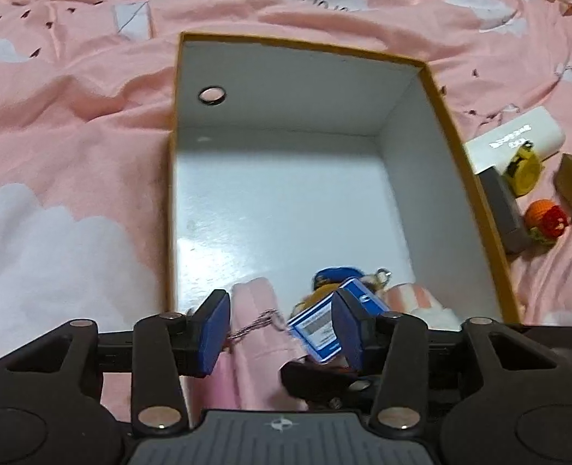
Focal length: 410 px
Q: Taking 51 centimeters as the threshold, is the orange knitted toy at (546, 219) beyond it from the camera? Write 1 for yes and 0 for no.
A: 0
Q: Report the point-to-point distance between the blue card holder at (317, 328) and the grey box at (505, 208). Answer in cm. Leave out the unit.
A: 22.0
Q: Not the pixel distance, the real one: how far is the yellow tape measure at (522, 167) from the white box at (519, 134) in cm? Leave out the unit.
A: 6.1
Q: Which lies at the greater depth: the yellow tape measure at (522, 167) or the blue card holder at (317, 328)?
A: yellow tape measure
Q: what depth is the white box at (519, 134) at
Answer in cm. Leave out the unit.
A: 41.1
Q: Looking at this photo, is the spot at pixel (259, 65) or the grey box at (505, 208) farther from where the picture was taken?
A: grey box at (505, 208)
